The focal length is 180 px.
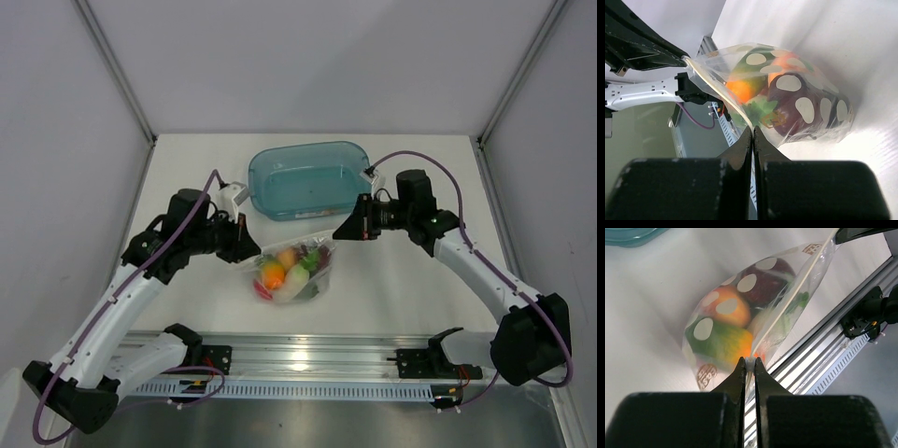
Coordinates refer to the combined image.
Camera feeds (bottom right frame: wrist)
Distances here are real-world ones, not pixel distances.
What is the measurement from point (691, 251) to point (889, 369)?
2.193 feet

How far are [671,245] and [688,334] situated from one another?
0.20m

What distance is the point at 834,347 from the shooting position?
484 mm

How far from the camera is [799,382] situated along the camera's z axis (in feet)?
1.44

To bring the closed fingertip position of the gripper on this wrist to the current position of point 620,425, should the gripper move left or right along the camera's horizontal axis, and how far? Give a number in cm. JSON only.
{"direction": "left", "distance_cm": 2.1}

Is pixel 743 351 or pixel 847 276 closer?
pixel 743 351

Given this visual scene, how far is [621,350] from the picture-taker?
0.29 m

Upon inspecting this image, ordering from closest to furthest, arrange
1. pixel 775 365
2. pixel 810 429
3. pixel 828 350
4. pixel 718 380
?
pixel 810 429
pixel 718 380
pixel 775 365
pixel 828 350

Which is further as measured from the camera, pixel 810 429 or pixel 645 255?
pixel 645 255

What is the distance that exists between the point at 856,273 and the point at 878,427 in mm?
602

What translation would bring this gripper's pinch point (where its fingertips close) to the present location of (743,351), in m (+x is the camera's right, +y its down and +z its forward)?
(-0.009, -0.005, 0.051)

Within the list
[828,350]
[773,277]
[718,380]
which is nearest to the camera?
[718,380]

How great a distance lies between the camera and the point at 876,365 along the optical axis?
21.89 inches

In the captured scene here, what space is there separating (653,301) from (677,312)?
4.3 centimetres

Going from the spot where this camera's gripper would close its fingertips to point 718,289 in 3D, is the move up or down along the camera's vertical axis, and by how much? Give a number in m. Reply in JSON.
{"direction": "up", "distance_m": 0.092}

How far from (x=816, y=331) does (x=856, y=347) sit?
0.16 metres

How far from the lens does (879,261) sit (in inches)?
22.19

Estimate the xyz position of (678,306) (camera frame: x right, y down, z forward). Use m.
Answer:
(-0.138, -0.060, 0.330)

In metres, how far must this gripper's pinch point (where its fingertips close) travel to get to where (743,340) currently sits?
0.06

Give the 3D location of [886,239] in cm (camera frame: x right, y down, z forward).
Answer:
(43.4, -32.3, 57.7)

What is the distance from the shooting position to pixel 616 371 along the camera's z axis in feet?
0.96

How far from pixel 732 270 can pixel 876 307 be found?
39.4cm

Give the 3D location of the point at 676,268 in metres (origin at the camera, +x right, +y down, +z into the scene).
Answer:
(-0.142, -0.131, 0.328)

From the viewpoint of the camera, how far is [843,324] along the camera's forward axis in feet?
1.61

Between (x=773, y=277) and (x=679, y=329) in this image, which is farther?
(x=679, y=329)

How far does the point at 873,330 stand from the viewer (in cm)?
54.0

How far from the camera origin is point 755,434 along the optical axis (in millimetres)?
64
